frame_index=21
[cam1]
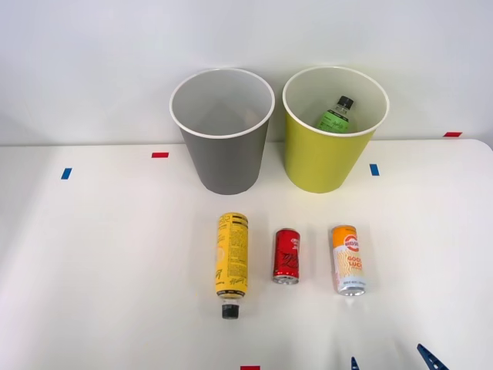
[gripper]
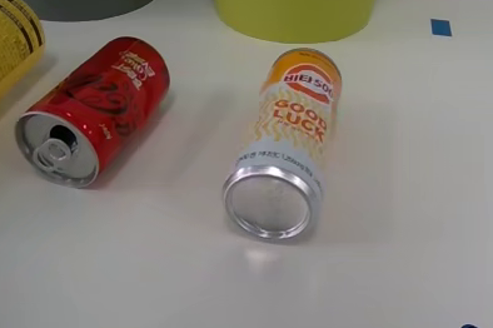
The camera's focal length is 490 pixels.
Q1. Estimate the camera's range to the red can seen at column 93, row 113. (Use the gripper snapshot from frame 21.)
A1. 278mm

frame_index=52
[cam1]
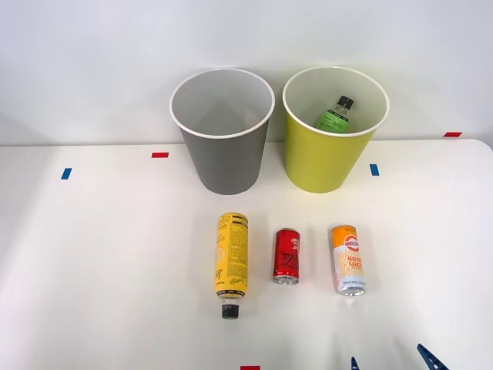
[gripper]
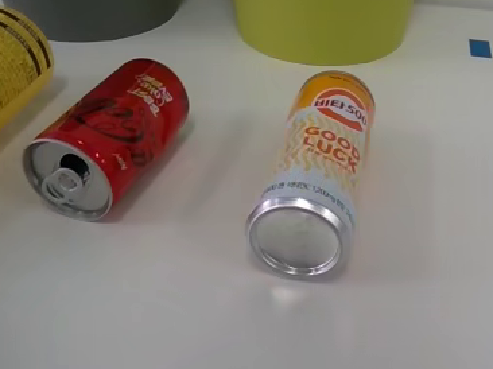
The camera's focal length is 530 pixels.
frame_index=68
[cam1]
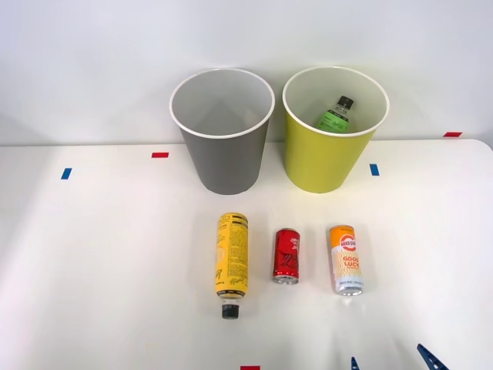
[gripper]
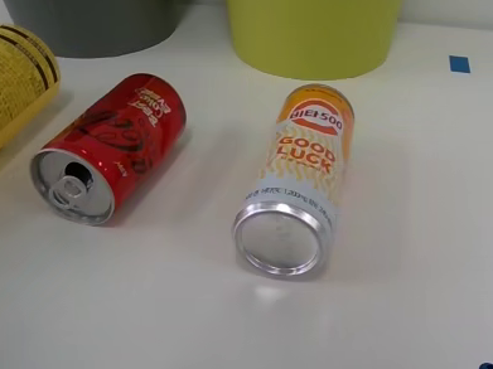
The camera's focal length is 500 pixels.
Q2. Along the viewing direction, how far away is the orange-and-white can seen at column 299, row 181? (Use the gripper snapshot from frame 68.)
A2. 251mm

